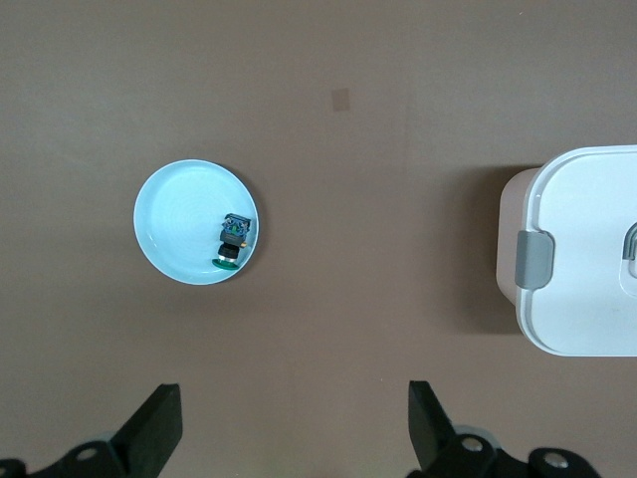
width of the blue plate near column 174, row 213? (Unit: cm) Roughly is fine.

18 centimetres.

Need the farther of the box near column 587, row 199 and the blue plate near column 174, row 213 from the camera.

The blue plate.

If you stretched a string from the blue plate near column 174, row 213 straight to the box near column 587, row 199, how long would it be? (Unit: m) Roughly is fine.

0.53 metres.

